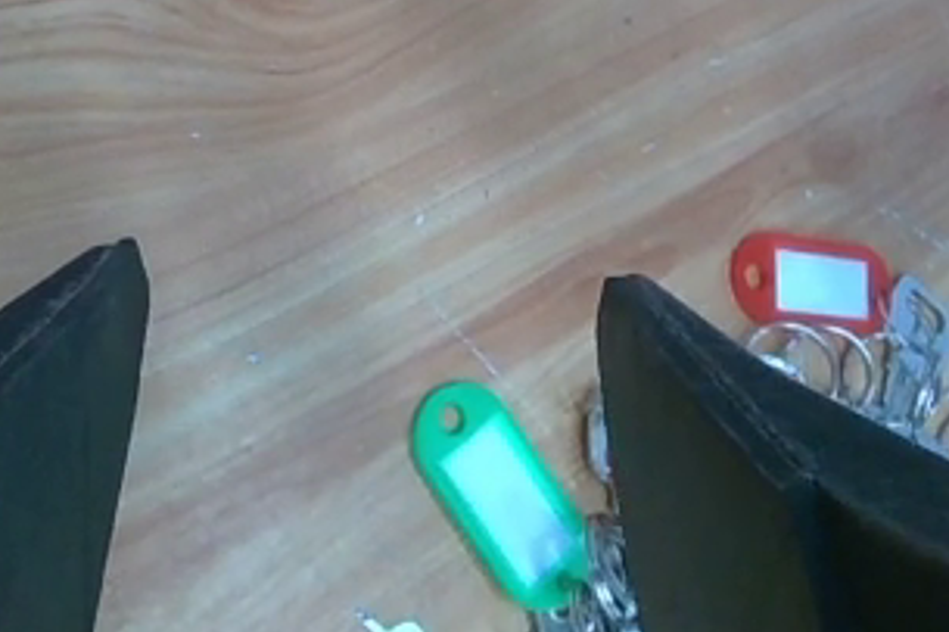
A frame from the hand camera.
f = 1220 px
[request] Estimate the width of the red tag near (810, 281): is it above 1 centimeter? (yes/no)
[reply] yes
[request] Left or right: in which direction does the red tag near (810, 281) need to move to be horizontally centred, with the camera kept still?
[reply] left
